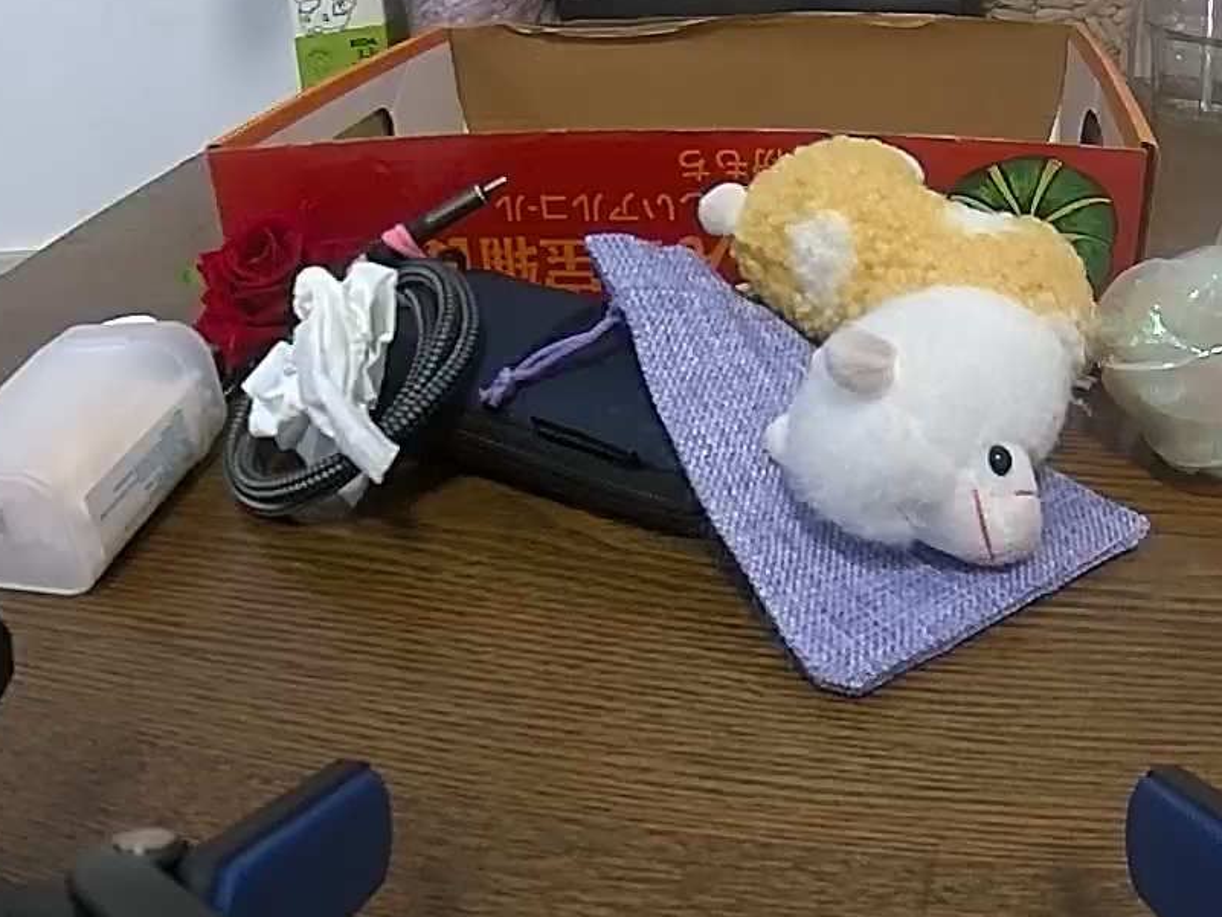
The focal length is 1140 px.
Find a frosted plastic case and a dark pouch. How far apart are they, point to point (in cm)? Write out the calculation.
Frosted plastic case: pixel (52, 473), depth: about 25.7 cm
Dark pouch: pixel (577, 432), depth: about 27.6 cm
Gap in the image plane: about 14.2 cm
Depth gap = 27.6 - 25.7 = 1.9 cm
Total distance = sqrt(gap in the image plane^2 + depth gap^2) = sqrt(14.2^2 + 1.9^2) = 14.3 cm
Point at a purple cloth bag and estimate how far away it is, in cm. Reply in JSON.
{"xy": [856, 612], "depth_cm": 24.5}
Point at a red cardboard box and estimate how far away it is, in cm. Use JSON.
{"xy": [975, 109], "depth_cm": 54.3}
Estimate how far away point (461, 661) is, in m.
0.25
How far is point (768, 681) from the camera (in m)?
0.24
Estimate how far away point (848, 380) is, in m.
0.24
